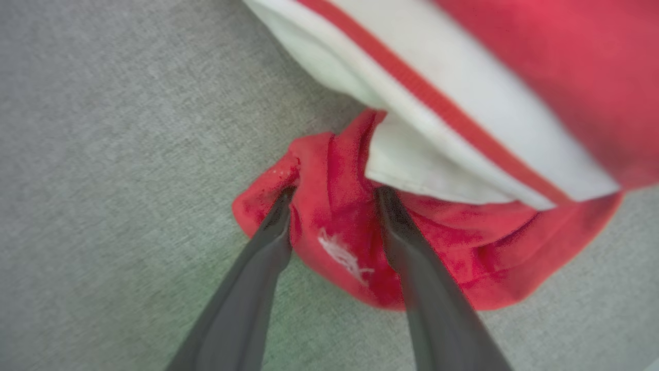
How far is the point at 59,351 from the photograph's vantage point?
0.08 meters

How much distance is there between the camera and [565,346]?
10.5cm

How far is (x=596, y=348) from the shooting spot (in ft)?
0.35
